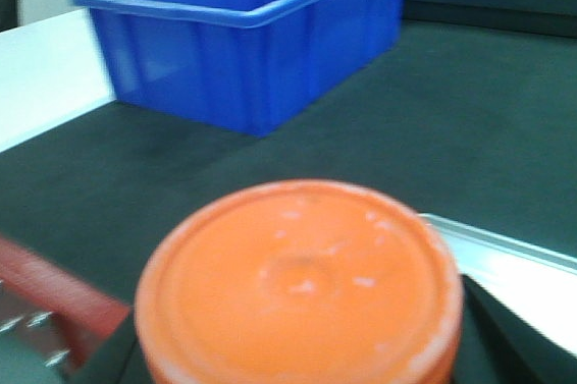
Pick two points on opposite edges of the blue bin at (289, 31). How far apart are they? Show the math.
Actual size ≈ 51.3 cm
Endpoints: (111, 79), (400, 2)
Size in pixels = √((400 - 111)² + (79 - 2)²) = 299 px
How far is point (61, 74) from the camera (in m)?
0.990
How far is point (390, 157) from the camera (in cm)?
63.1
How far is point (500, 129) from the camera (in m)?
0.672
